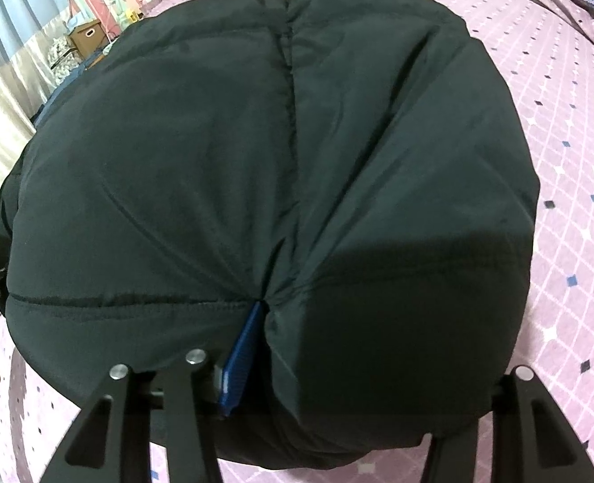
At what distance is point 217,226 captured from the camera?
11.5cm

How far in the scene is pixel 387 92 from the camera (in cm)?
11.4

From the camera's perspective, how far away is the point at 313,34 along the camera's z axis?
0.154 m

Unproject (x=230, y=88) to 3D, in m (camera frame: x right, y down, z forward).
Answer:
(-0.039, -0.085, 0.135)

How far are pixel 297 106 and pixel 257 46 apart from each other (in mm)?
69

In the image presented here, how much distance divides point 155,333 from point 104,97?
0.526 ft

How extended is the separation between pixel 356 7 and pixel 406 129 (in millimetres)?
136

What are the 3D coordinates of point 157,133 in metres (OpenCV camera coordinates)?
(-0.076, -0.057, 0.127)

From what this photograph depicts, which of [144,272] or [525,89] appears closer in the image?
[144,272]

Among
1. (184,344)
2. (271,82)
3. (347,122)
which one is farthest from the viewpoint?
(271,82)

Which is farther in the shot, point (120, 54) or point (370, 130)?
point (120, 54)

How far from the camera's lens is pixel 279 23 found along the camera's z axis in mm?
165

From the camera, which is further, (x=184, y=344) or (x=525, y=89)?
(x=525, y=89)

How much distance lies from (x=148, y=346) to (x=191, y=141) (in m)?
0.098

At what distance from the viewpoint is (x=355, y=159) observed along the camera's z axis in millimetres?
108

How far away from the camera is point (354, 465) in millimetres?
112

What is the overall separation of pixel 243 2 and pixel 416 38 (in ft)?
0.503

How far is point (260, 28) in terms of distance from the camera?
16.0cm

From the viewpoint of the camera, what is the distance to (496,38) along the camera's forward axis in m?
0.203

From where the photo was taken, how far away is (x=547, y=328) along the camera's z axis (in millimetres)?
94

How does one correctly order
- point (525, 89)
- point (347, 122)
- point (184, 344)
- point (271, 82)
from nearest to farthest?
point (184, 344) → point (347, 122) → point (271, 82) → point (525, 89)

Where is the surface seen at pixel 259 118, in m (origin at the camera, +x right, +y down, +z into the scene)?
(-0.020, -0.062, 0.129)

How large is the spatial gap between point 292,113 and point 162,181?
0.244 ft
